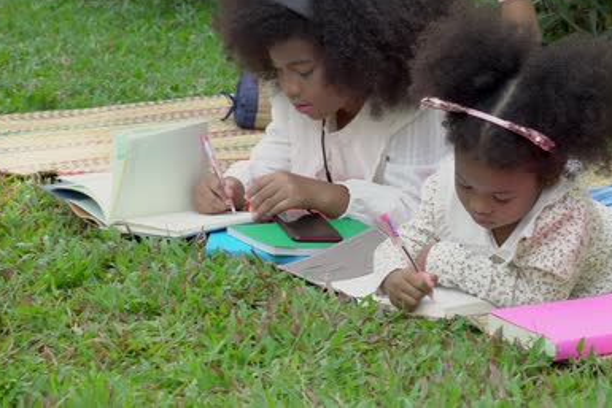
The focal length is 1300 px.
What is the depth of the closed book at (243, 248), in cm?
350.6
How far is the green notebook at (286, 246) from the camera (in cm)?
350.2
